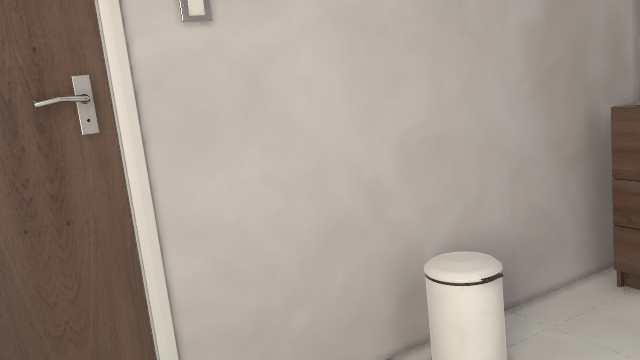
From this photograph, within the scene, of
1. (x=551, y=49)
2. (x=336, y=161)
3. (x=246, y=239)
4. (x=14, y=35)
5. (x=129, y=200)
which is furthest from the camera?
(x=551, y=49)

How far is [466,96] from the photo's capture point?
1995 mm

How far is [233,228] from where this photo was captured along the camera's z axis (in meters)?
1.594

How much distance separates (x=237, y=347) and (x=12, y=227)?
71.7 cm

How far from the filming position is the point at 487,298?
1.652 metres

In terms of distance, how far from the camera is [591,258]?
2457 millimetres

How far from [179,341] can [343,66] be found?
3.216 feet

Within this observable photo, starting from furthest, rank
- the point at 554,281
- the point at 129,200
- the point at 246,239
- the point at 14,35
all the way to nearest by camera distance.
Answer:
1. the point at 554,281
2. the point at 246,239
3. the point at 129,200
4. the point at 14,35

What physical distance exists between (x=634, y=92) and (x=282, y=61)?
71.40 inches

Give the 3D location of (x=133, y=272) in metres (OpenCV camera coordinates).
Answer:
(-0.512, 0.254, 1.466)

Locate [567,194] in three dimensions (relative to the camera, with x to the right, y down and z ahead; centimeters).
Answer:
(108.0, 6.3, 233.2)

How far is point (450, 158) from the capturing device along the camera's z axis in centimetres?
198.5

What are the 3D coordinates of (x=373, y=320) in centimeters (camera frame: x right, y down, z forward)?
(18.8, 49.4, 187.9)

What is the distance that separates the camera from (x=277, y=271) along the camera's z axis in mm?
1678

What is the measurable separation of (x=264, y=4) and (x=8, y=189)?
850 millimetres

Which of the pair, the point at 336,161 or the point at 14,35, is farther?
the point at 336,161

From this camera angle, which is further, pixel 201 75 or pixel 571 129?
pixel 571 129

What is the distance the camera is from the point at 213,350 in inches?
62.93

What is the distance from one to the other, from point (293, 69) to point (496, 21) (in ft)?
2.918

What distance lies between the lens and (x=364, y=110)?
5.844 ft

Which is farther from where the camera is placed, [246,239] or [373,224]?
[373,224]

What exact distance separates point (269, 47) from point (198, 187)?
1.530 ft

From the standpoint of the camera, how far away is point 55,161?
134.8 centimetres
